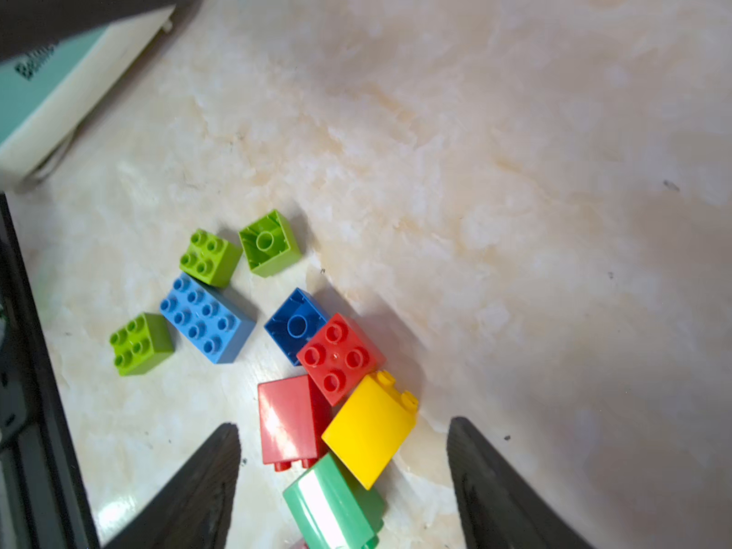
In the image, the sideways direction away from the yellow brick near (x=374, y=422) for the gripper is left.
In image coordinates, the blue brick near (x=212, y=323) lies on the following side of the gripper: left.
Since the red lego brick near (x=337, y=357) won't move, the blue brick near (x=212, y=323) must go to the right in the image to meet it.
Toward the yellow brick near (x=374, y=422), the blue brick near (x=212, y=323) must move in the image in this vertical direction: down.
